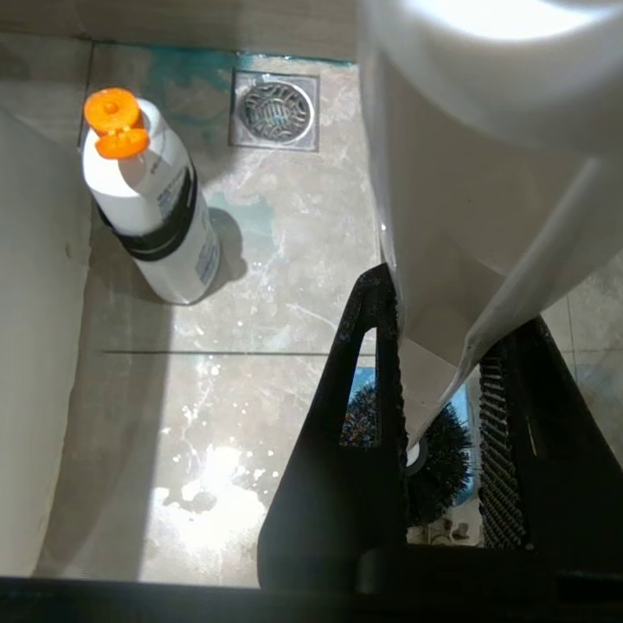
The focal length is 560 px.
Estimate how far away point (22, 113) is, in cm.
59.4
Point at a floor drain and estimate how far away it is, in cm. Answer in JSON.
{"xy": [273, 115], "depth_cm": 64.6}
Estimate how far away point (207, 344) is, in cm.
56.6
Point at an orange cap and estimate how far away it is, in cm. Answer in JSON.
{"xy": [112, 113], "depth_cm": 33.2}
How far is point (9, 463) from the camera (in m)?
0.422
